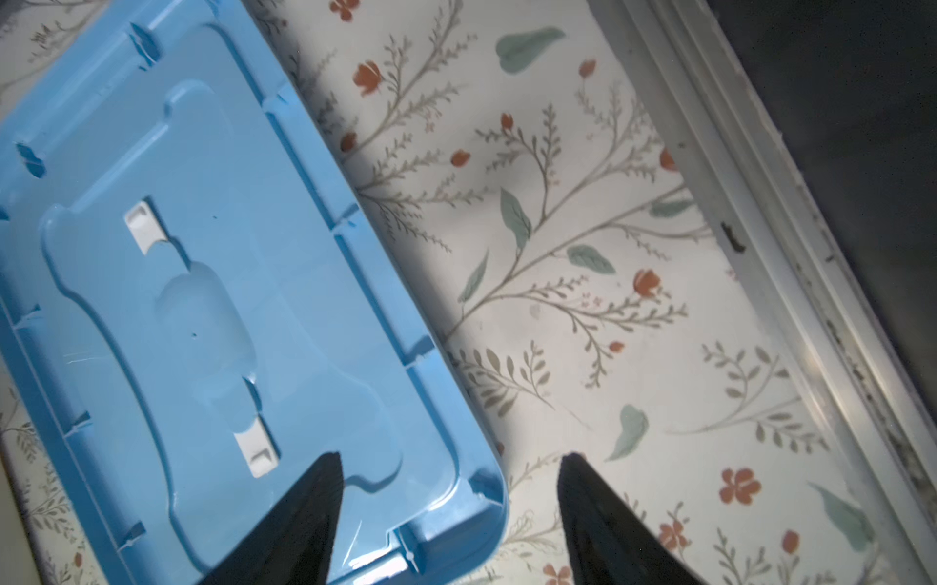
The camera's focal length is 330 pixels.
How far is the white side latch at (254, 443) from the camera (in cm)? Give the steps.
Real span ≈ 2.6 cm
Edges: (248, 428), (267, 472)
Apparent span = √((267 - 248)² + (472 - 428)²) = 48 px
Depth = focal length · real span / apparent span = 330 · 2.6 / 48 = 17.9 cm
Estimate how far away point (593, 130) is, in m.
0.15
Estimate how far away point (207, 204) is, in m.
0.19
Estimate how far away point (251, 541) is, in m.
0.06
